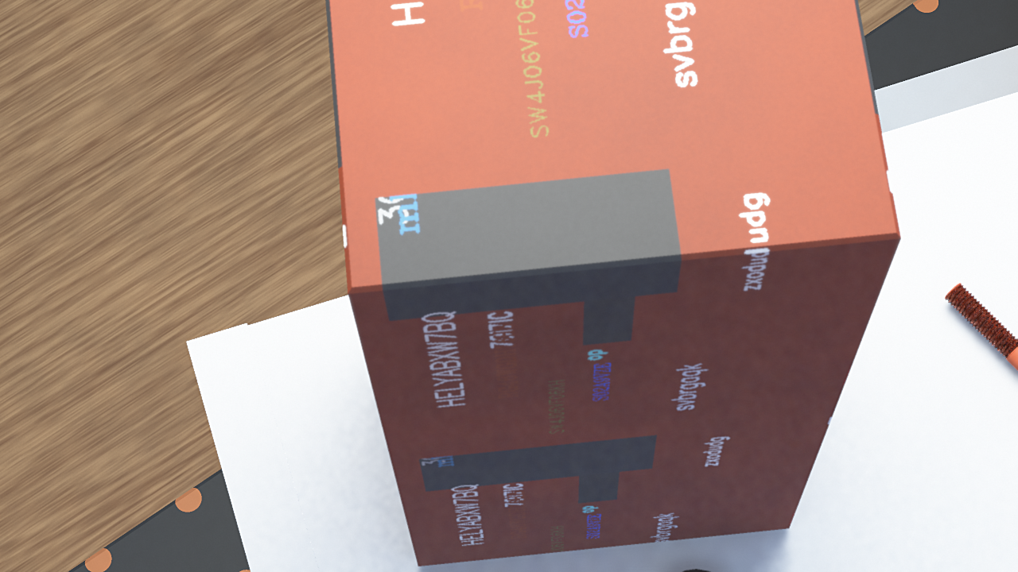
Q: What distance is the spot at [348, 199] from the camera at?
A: About 0.351 m
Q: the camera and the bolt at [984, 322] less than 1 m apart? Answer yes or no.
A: Yes
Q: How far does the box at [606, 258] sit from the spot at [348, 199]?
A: About 0.044 m
